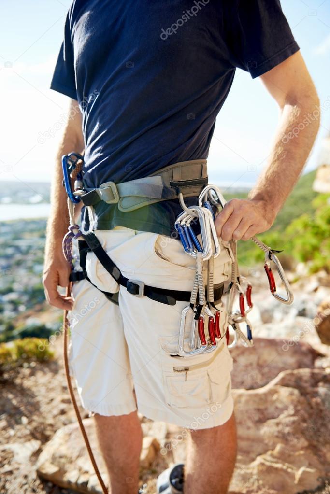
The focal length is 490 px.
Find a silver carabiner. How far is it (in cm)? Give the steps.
Position in the image: (282, 279)
Opposite edges: (269, 254), (287, 304)
Apparent size = sqrt((287 - 269)^2 + (304 - 254)^2) = 53 px
True size: about 9.4 cm
Depth = focal length * true size / apparent size = 490 * 9.4 / 53 = 86.9 cm
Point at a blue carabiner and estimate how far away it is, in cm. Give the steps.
Position in the image: (67, 172)
Opposite edges: (70, 152), (72, 202)
Apparent size = sqrt((72 - 70)^2 + (202 - 152)^2) = 50 px
True size: about 10.1 cm
Depth = focal length * true size / apparent size = 490 * 10.1 / 50 = 99.0 cm
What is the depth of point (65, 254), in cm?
99.1
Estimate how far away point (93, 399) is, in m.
0.96
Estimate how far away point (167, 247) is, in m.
0.85
